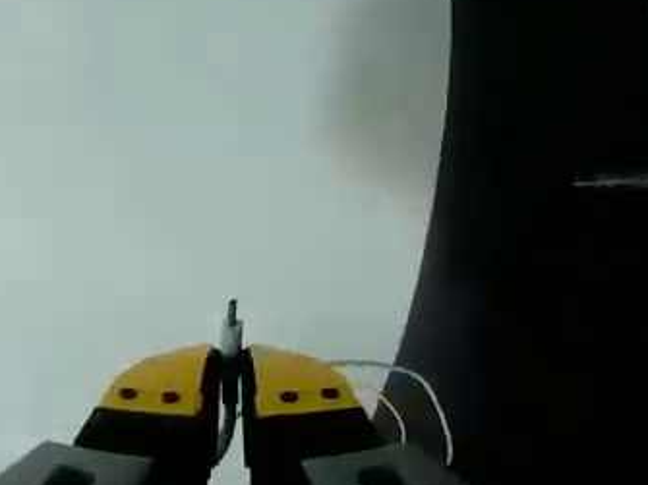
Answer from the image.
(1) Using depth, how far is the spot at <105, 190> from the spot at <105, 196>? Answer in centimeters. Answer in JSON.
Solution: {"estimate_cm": 0.8}
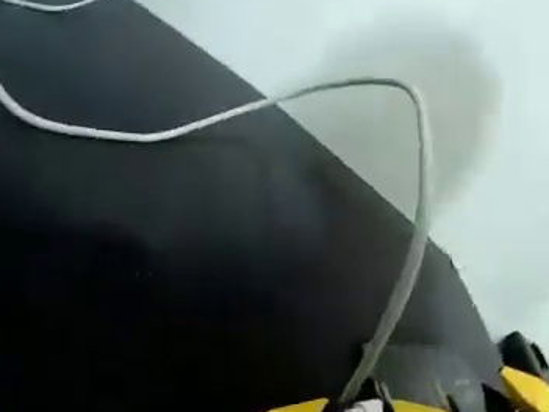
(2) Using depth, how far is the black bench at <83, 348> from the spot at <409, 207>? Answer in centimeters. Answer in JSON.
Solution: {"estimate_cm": 45.0}
